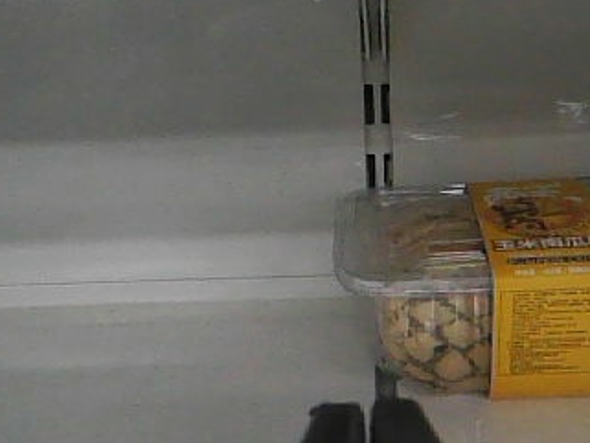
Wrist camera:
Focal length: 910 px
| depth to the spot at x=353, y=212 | 23.1 inches |
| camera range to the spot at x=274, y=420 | 20.8 inches |
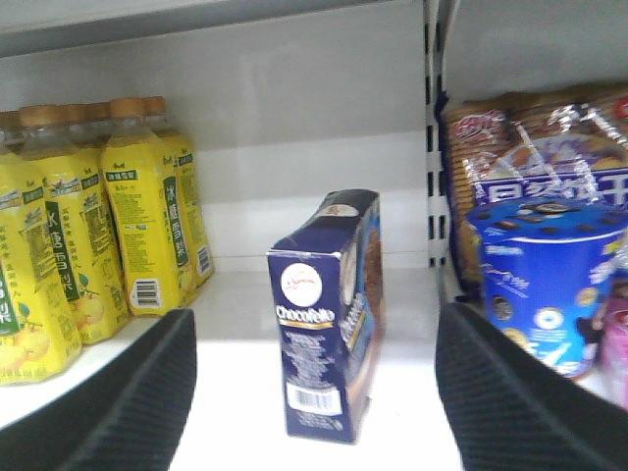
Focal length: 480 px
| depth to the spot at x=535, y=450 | 2.8 inches |
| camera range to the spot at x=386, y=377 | 13.7 inches |
